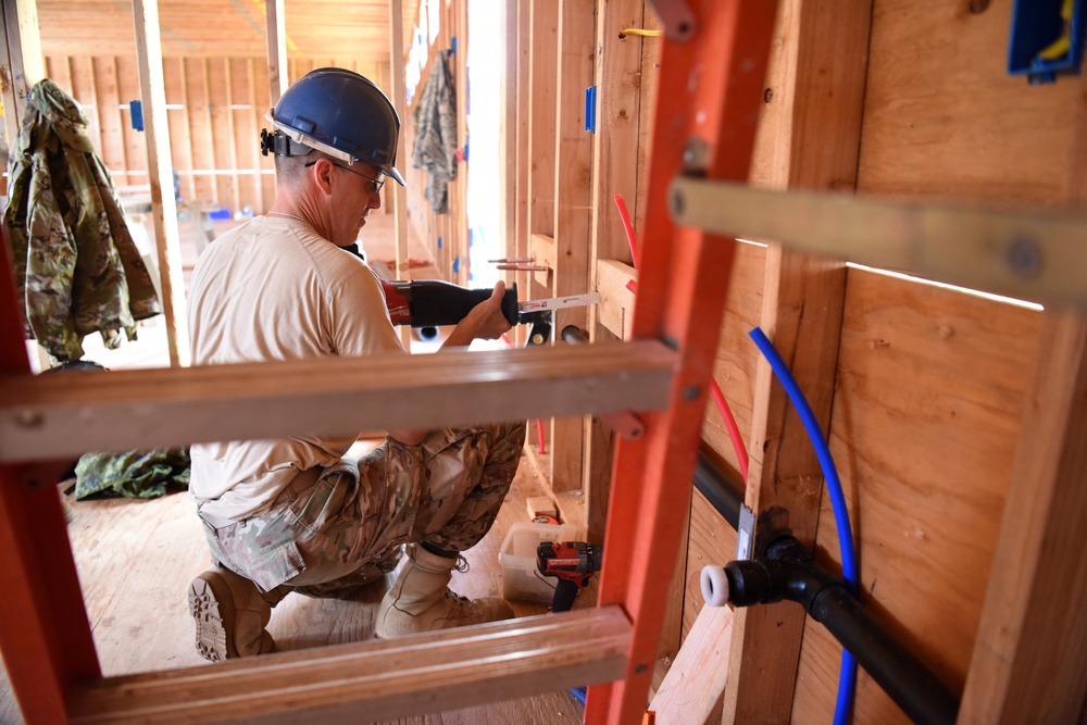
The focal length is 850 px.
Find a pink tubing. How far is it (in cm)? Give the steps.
Position in the image: (731, 427)
Endpoints: (711, 377), (746, 482)
Size in the image = sqrt((746 - 711)**2 + (482 - 377)**2) = 111 px
Real size ~ 17.5 cm
Depth = focal length * real size / size in the image = 850 * 17.5 / 111 = 134.0 cm
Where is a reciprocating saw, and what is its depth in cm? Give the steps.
Position in the image: (462, 301)
Endpoints: (386, 301), (595, 303)
Size in the image = sqrt((595 - 386)**2 + (303 - 301)**2) = 209 px
Real size ~ 52.0 cm
Depth = focal length * real size / size in the image = 850 * 52.0 / 209 = 211.5 cm
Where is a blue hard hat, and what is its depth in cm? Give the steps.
Position in the image: (337, 120)
Endpoints: (275, 104), (399, 136)
Size in the image = sqrt((399 - 275)**2 + (136 - 104)**2) = 128 px
Real size ~ 26.0 cm
Depth = focal length * real size / size in the image = 850 * 26.0 / 128 = 172.7 cm
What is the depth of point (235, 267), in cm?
163.8
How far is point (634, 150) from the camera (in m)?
1.847
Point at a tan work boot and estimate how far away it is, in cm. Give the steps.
Position in the image: (430, 599)
Endpoints: (385, 596), (509, 605)
Size in the image = sqrt((509 - 385)**2 + (605 - 596)**2) = 124 px
Real size ~ 28.0 cm
Depth = focal length * real size / size in the image = 850 * 28.0 / 124 = 191.9 cm
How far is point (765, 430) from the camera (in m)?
1.192
